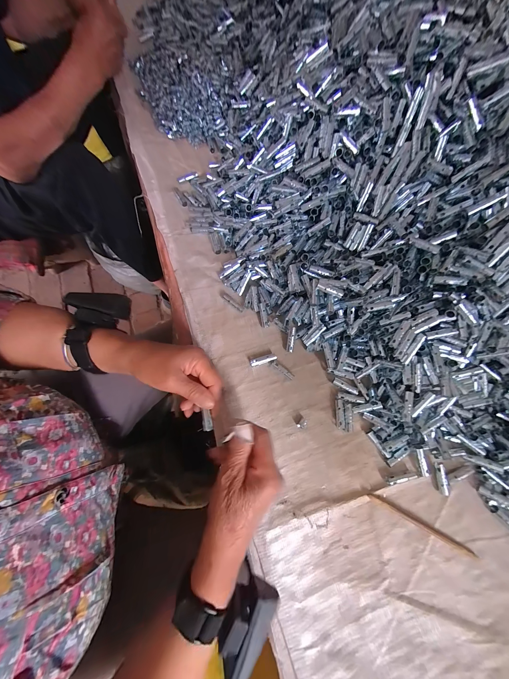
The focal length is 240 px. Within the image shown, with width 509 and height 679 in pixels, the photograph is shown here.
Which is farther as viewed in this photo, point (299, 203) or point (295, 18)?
point (295, 18)

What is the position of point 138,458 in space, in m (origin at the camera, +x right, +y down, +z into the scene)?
(-0.255, 0.260, 0.522)

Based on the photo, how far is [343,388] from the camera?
0.351 meters

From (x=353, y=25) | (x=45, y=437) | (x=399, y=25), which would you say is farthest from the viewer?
(x=353, y=25)

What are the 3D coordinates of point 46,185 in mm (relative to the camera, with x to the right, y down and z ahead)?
(-382, -282, 436)

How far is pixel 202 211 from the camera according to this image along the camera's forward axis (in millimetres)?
430

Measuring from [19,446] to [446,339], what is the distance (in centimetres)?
50.0

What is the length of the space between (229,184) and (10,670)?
575 mm

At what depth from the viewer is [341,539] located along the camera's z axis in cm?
29.9

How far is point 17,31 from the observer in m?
0.470

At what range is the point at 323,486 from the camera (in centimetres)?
31.6

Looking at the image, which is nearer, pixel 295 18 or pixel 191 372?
pixel 191 372

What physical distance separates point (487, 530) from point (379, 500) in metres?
0.137

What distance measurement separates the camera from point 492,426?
1.076ft

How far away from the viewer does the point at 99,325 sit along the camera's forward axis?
0.284 meters

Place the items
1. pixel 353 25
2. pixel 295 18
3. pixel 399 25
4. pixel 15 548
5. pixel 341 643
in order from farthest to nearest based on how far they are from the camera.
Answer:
1. pixel 295 18
2. pixel 353 25
3. pixel 399 25
4. pixel 341 643
5. pixel 15 548

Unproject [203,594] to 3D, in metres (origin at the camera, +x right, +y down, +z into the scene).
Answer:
(-0.045, 0.224, 0.209)

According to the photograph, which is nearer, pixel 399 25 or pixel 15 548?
pixel 15 548

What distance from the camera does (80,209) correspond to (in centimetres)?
48.2

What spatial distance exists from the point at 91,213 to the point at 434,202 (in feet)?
2.014

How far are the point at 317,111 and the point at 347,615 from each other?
0.661m

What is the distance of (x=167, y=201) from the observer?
424 mm

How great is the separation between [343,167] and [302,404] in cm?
36.5
